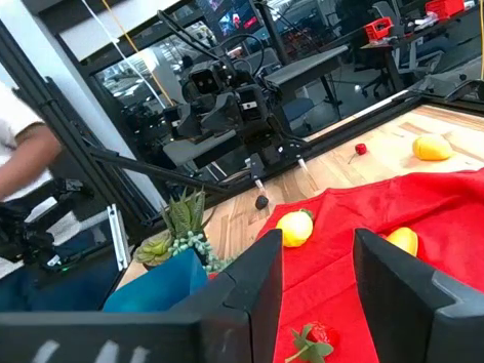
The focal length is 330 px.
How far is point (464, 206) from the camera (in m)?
0.379
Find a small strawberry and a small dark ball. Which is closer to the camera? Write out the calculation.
Small strawberry: pixel (317, 341), depth ≈ 28.4 cm
Small dark ball: pixel (261, 200), depth ≈ 64.4 cm
Comparison: 28.4 < 64.4
Answer: small strawberry
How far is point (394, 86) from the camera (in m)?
2.986
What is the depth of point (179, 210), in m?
0.507
